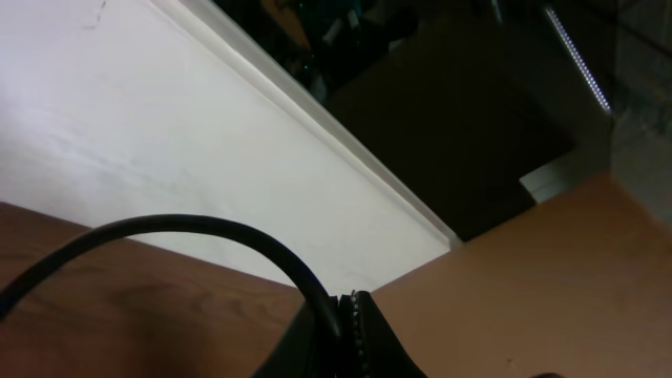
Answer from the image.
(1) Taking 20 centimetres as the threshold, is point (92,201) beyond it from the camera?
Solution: Yes
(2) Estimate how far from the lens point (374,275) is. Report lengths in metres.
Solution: Approximately 0.94 metres
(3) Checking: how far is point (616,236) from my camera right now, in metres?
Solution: Approximately 0.73 metres
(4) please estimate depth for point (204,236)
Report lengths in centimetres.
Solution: Approximately 61 centimetres
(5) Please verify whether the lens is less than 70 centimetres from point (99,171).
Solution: Yes
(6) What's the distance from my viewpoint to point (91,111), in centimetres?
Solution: Approximately 38 centimetres
